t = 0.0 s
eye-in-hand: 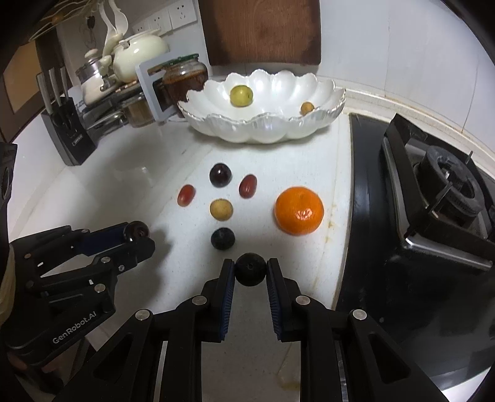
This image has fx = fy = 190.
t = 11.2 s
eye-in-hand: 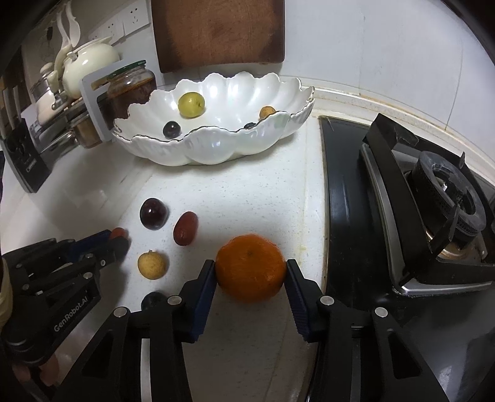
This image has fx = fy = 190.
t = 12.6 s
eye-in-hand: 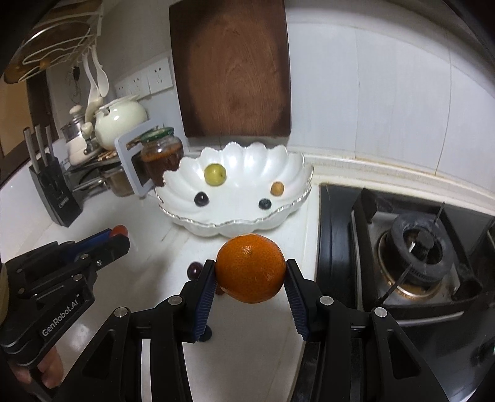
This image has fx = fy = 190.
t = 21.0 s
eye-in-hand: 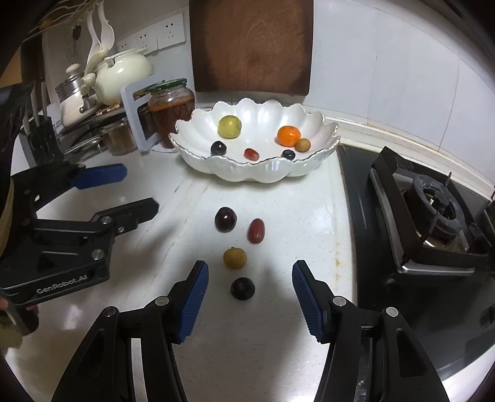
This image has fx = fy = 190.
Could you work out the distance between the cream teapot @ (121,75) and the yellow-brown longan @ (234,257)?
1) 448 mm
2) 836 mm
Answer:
1
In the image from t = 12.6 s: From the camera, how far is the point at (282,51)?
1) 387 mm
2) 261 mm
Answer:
2
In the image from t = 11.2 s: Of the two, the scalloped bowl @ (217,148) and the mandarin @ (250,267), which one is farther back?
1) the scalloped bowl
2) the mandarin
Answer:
1
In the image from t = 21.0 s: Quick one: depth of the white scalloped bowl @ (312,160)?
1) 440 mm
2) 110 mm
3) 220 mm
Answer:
3
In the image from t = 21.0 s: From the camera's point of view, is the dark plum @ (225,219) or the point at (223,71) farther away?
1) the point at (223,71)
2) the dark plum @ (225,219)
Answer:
1
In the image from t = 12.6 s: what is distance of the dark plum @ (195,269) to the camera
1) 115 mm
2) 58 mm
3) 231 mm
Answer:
3
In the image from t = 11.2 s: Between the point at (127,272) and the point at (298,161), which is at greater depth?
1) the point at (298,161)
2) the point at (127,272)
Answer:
1
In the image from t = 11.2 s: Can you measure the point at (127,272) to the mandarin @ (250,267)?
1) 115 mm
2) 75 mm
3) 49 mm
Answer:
1
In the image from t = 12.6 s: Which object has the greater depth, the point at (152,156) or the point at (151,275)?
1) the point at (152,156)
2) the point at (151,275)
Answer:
1
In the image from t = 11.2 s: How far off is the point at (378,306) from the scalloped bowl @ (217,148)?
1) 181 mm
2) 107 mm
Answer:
1
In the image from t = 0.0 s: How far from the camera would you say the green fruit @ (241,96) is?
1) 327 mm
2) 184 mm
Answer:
1
